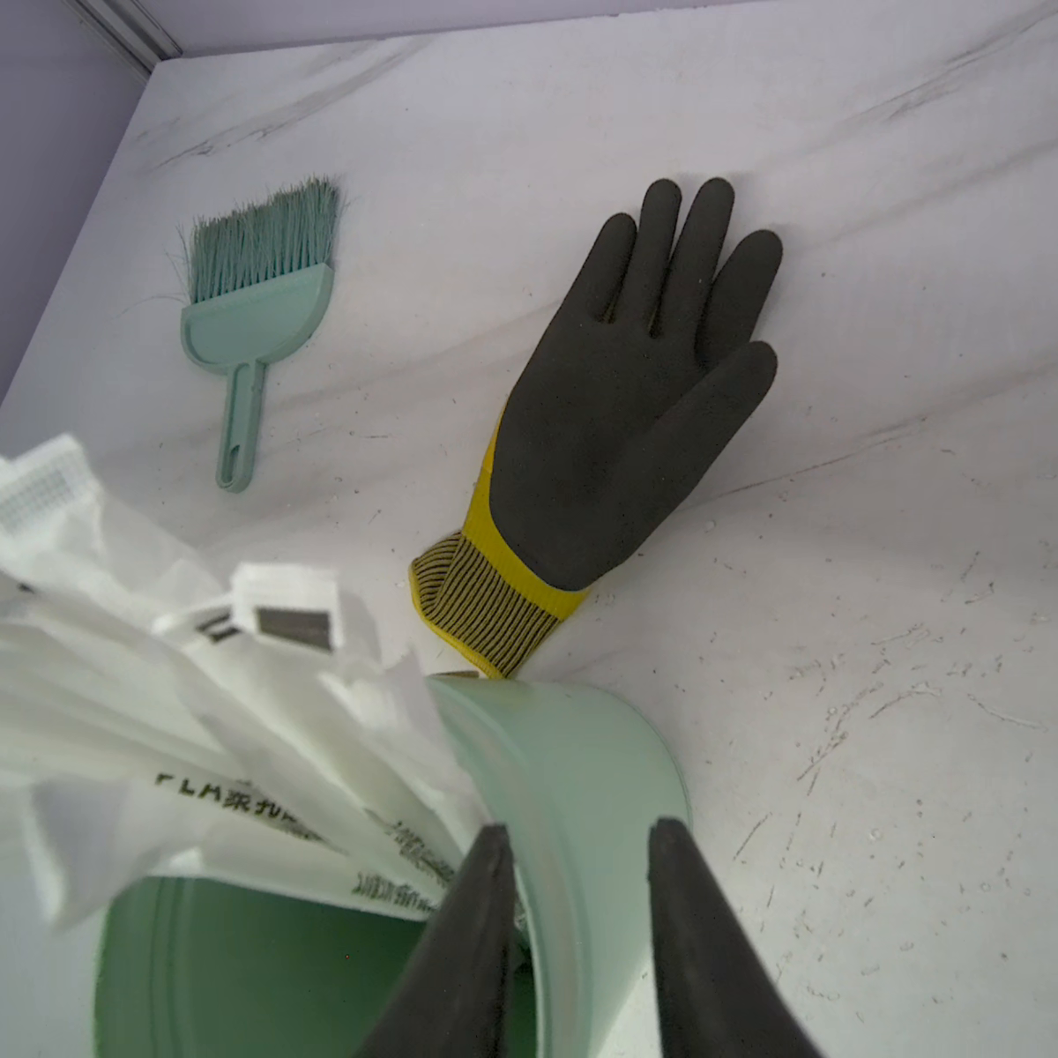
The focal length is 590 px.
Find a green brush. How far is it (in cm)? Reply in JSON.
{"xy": [259, 273], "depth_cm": 39.3}
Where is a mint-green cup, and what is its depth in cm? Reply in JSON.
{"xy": [229, 972], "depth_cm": 14.5}
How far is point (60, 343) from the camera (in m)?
0.46
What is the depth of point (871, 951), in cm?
20.8
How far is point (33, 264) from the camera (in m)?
0.48
